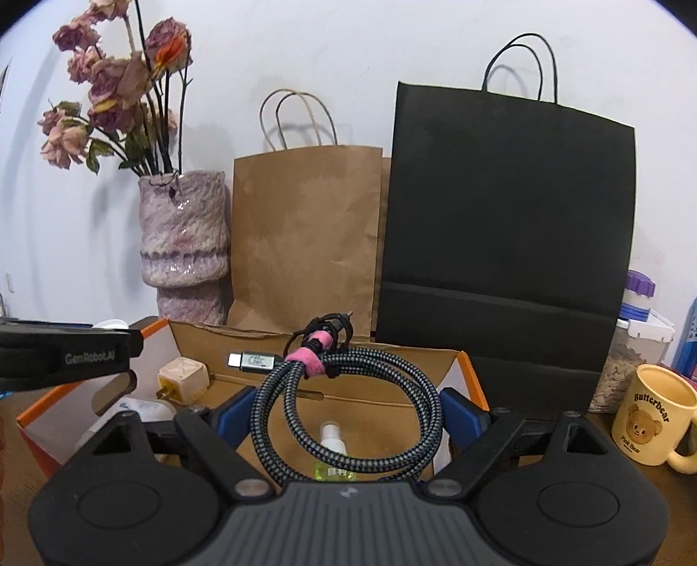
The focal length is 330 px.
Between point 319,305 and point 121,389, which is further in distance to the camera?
point 319,305

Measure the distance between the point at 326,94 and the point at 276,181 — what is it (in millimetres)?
142

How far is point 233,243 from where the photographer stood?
42.6cm

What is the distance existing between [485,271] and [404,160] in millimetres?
127

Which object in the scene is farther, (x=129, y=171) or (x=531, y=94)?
(x=129, y=171)

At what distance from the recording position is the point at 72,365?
0.091 meters

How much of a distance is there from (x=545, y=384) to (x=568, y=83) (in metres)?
0.383

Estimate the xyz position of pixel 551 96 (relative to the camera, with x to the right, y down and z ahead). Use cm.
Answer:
(25.8, -24.9, 31.1)

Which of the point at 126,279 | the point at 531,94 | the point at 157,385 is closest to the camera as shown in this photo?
the point at 157,385

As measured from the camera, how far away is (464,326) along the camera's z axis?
301mm

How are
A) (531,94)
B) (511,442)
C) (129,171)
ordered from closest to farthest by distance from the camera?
(511,442), (531,94), (129,171)

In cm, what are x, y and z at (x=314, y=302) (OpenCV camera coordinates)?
(-3.9, 2.2, 37.6)

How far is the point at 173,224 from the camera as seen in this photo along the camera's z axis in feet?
1.174

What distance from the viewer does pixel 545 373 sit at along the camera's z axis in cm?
28.3

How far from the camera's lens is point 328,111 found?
1.294 feet

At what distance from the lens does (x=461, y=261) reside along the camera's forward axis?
11.46 inches

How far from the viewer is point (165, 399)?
11.53 inches

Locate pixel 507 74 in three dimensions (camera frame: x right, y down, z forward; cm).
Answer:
(20.0, -27.4, 32.2)

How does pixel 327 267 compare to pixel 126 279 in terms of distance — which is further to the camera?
pixel 126 279

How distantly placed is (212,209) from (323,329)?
0.983 ft

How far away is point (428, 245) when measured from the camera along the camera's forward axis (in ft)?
0.974

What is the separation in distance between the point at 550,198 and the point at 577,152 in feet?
0.187

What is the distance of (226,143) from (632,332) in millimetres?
582
